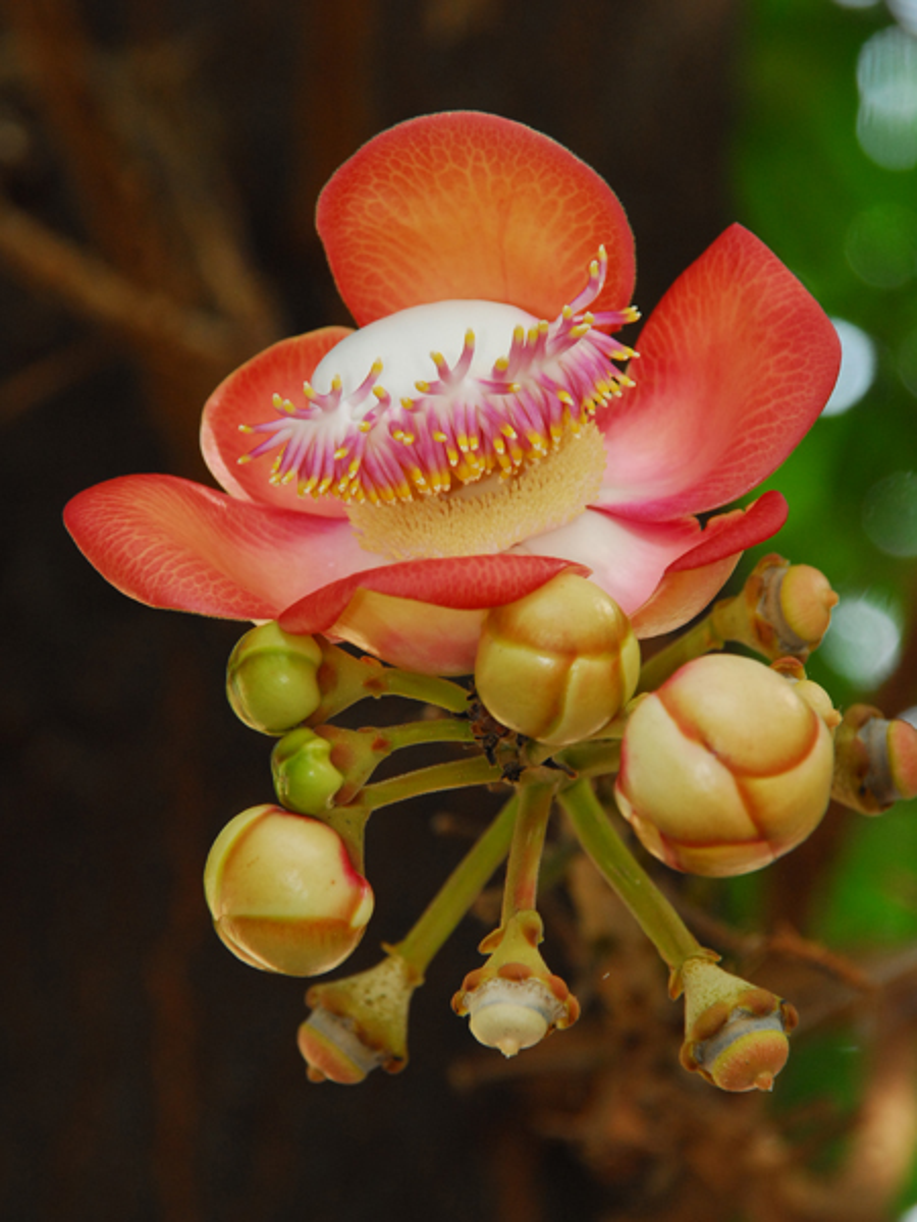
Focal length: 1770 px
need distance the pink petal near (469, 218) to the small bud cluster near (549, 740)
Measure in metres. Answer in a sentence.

Taking depth into account, the pink petal near (469, 218) and the small bud cluster near (549, 740) are 0.081 m apart.

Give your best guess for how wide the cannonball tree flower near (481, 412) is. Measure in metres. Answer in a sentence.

From the image, the width of the cannonball tree flower near (481, 412) is estimated at 0.104 m.

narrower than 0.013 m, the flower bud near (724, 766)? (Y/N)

N

